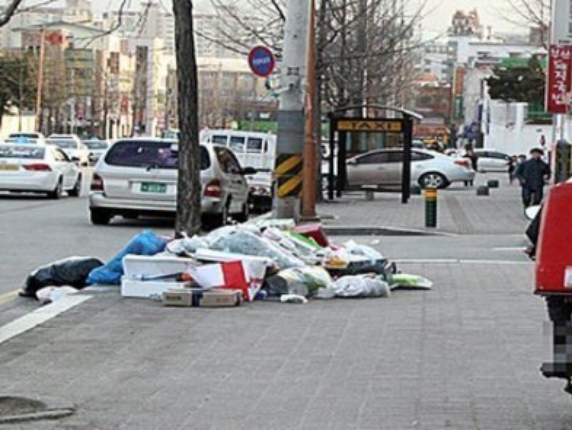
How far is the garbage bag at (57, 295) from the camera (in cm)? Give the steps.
Opposite edges: (37, 299), (78, 289)
Physical span ≈ 38.6 cm
Span in pixels = sqrt((78 - 37)^2 + (299 - 289)^2) = 42 px
Focal length ≈ 1390 px
Depth = focal length * physical span / span in pixels = 1390 * 38.6 / 42 = 1277.5 cm
